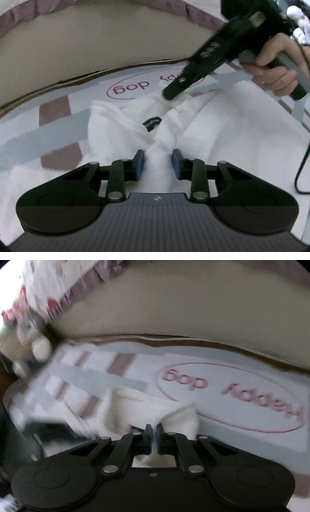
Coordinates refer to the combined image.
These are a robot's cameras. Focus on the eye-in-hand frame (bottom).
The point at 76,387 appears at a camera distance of 0.30 metres.
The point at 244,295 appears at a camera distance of 0.12 metres.
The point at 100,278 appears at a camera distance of 0.18 metres.
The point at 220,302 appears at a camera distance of 0.15 metres.
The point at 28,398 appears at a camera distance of 0.42 metres.
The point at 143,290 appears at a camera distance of 0.19 metres.
